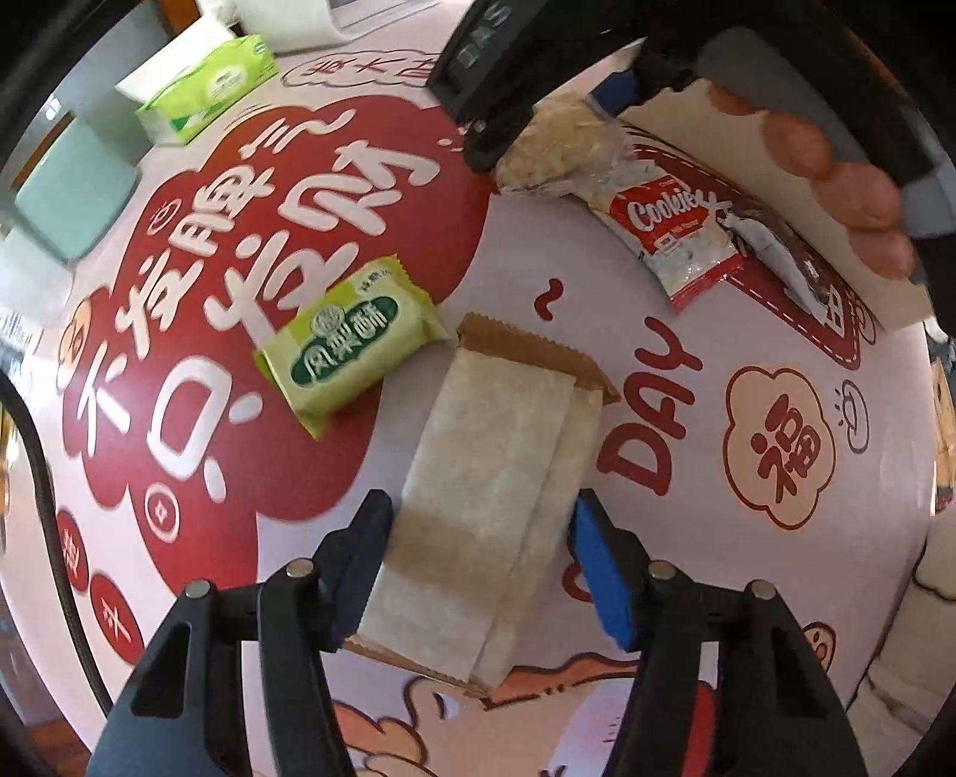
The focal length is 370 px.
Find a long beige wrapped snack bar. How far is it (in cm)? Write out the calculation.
Pixel: (495, 478)
Edges: (402, 492), (561, 548)
Size in the image = √((561 - 402)² + (548 - 492)²) = 169 px
Actual size ≈ 5.5 cm
Depth = focal length · actual size / size in the image = 370 · 5.5 / 169 = 12.0 cm
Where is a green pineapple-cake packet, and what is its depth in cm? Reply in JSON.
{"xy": [350, 341], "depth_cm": 12.0}
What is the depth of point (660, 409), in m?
0.132
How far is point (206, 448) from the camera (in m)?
0.128
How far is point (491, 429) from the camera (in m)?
0.119
